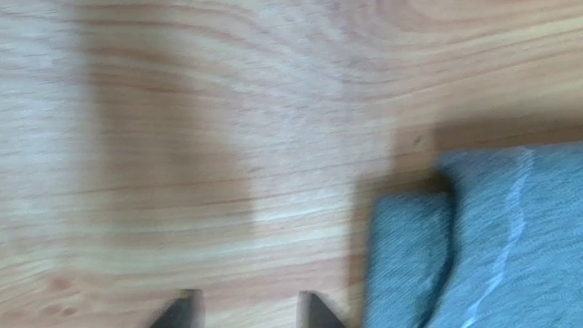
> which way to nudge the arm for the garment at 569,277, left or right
Right, as far as I can tell.
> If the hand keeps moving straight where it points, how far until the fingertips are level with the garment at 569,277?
About 0.036 metres along the axis.
